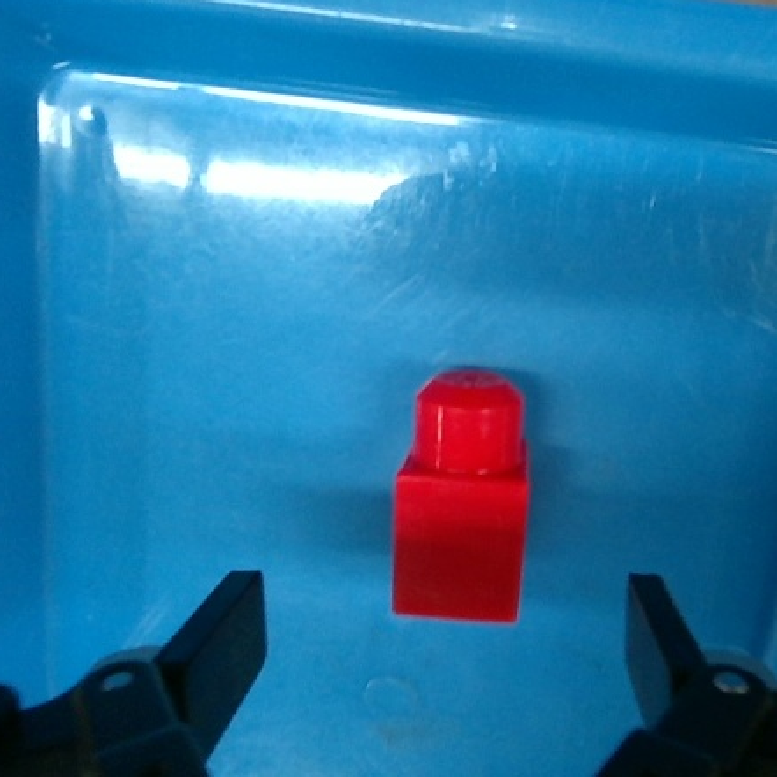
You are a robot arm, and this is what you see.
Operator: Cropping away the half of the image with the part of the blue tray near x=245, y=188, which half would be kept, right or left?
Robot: right
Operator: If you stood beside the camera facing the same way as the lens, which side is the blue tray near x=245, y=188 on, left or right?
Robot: left
